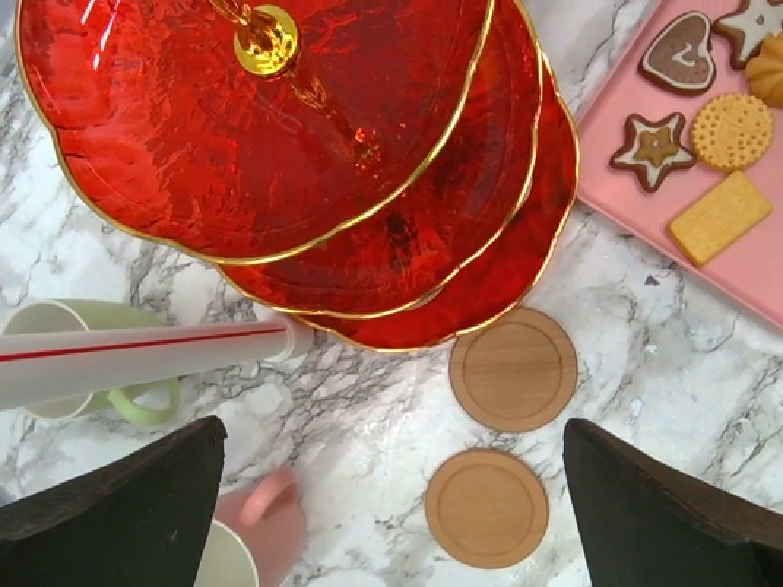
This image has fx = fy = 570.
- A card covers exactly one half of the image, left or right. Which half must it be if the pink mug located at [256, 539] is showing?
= right
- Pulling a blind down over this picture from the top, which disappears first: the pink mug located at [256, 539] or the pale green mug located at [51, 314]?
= the pale green mug
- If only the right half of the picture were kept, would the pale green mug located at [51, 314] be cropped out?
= yes
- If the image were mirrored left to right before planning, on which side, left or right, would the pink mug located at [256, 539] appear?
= right
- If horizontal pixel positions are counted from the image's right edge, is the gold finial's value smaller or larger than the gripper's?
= larger
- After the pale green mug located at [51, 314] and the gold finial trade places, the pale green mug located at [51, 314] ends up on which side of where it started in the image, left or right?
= right
